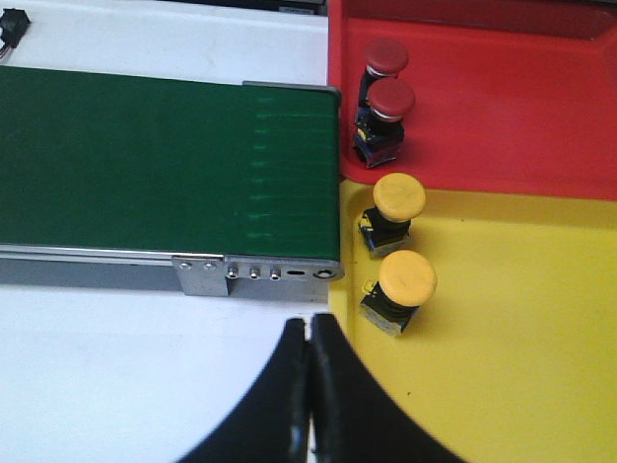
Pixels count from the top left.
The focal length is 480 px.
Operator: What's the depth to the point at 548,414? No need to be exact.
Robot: Its depth is about 0.35 meters.
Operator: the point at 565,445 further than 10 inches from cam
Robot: yes
